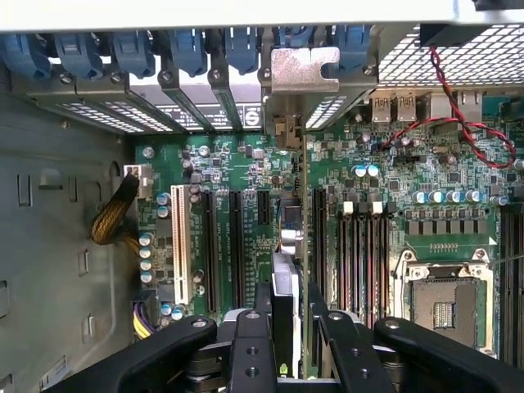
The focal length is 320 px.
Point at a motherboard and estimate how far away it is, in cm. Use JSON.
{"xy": [245, 163], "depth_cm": 24.0}
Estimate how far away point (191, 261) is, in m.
0.241
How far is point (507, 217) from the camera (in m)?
0.236
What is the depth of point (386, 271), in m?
0.240
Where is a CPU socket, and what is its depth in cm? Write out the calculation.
Position in the image: (442, 308)
Edges: (392, 301), (493, 301)
Size in pixels = 493 - 392 = 101 px
Real size ~ 7.8 cm
Distance = focal length * real size / size in pixels = 320 * 7.8 / 101 = 24.7 cm
